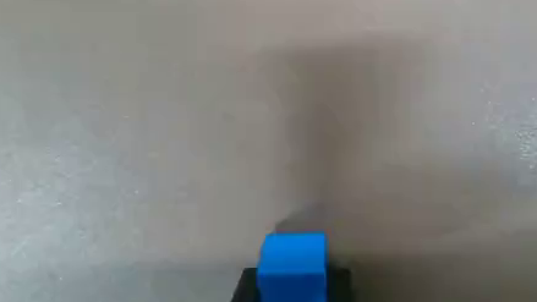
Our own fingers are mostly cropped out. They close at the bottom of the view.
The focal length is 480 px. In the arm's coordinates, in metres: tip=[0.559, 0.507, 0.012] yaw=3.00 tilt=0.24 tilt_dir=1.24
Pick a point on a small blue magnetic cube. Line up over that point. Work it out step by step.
Small blue magnetic cube: pixel (292, 262)
Where the gripper would land: (299, 288)
Gap right in the image ≈ 0.000 m
Gap up in the image ≈ 0.022 m
Image right, in the arm's axes = (cos(yaw), sin(yaw)) = (cos(3.00), sin(3.00)) = (-0.990, 0.141)
Image up, in the arm's axes = (-sin(yaw), cos(yaw)) = (-0.141, -0.990)
Move = gap right * image right + gap up * image up = 0.000 * (-0.990, 0.141) + 0.022 * (-0.141, -0.990) = (-0.003, -0.022) m
Goal = tip + move = (0.559, 0.507) + (-0.003, -0.022) = (0.556, 0.485) m
Length of the move = sqrt((-0.003)^2 + (-0.022)^2) = 0.022 m
Already lined up (within 0.02 m)? 0.022 >= 0.02, so no
